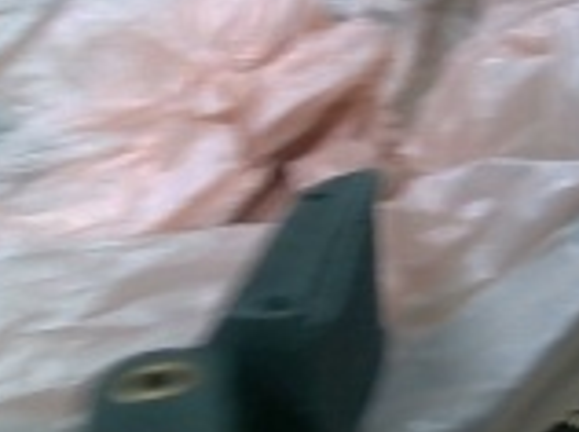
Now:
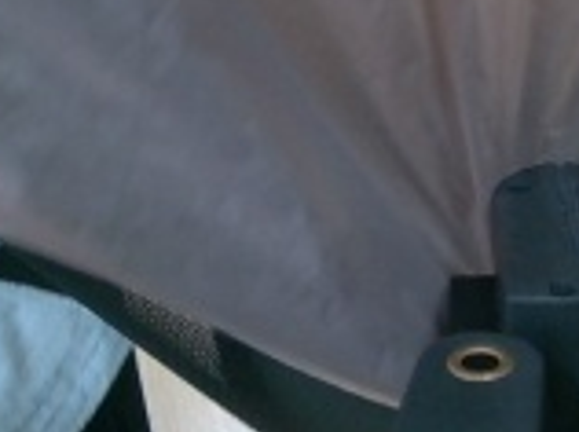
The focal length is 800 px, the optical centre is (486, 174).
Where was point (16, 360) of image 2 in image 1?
out of view
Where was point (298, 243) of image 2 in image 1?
out of view
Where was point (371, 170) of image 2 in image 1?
out of view
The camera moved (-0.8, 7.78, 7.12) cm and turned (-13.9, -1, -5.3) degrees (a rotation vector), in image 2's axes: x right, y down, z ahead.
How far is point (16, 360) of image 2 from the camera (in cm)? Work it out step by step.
Match in image 1: out of view, so can't triangulate
Depth by eye: about 39.1 cm
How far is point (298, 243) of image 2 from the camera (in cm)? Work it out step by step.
Match in image 1: out of view, so can't triangulate
Depth by eye: about 12.4 cm
